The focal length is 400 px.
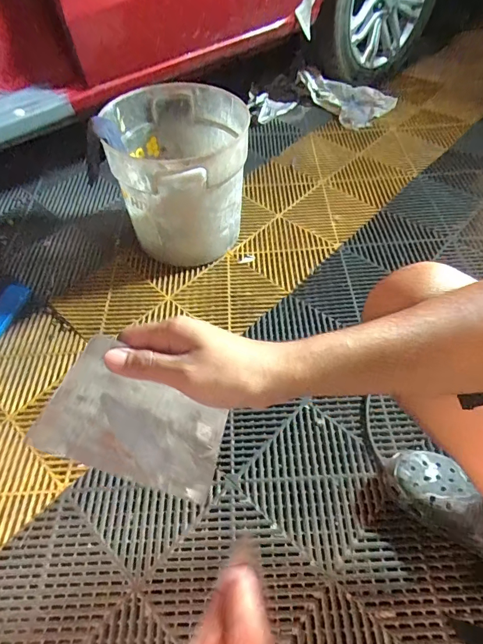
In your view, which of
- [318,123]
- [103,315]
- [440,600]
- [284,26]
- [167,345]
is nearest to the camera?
[167,345]

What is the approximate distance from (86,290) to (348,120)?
36.96 inches

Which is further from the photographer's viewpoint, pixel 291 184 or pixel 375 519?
pixel 291 184

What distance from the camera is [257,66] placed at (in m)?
1.106

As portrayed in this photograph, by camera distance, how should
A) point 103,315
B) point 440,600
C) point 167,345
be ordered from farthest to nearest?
point 103,315, point 440,600, point 167,345

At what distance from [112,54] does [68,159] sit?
706 mm

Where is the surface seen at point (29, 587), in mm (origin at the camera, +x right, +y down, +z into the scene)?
(-303, 380, 580)

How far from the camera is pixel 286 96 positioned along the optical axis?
1.240 meters

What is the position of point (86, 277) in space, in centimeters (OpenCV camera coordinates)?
(-35.3, -10.2, 92.4)

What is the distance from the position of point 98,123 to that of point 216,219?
0.915ft

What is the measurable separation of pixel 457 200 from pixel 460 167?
10.6 cm

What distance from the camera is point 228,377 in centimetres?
27.5

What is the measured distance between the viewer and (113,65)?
5.203 feet

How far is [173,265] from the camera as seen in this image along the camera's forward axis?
0.934 meters

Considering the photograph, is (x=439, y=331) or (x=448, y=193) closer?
(x=439, y=331)

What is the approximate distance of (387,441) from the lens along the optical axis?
690mm

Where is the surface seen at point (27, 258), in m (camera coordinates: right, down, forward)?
(-0.510, -0.150, 0.962)

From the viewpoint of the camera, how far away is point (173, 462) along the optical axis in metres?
0.318

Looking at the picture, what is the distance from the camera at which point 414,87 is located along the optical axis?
1.352 m

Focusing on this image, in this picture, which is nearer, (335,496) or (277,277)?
(335,496)

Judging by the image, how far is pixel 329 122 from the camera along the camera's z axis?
4.090ft

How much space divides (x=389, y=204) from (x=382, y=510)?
0.743 meters

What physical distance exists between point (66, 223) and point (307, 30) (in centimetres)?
79.3
